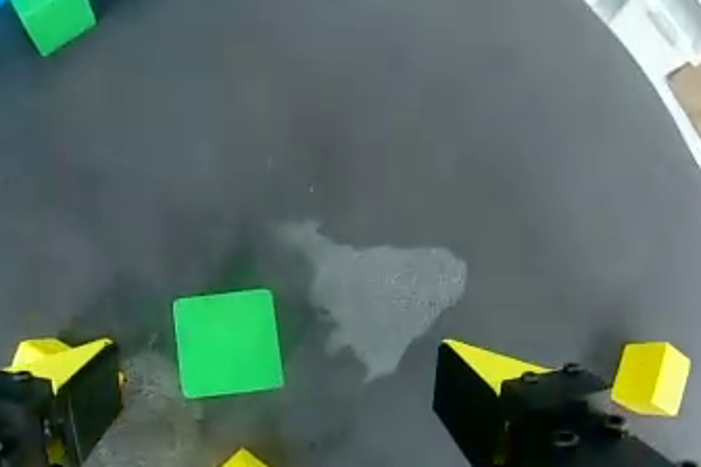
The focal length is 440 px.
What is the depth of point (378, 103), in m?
0.180
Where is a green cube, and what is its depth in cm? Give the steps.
Pixel: (228, 345)
Edge pixels: (175, 351), (279, 337)
Span in the image = sqrt((279 - 175)^2 + (351 - 337)^2) = 105 px
Real span: about 3.0 cm
Depth = focal length * real span / span in the image = 440 * 3.0 / 105 = 12.6 cm
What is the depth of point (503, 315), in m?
0.160
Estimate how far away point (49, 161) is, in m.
0.155
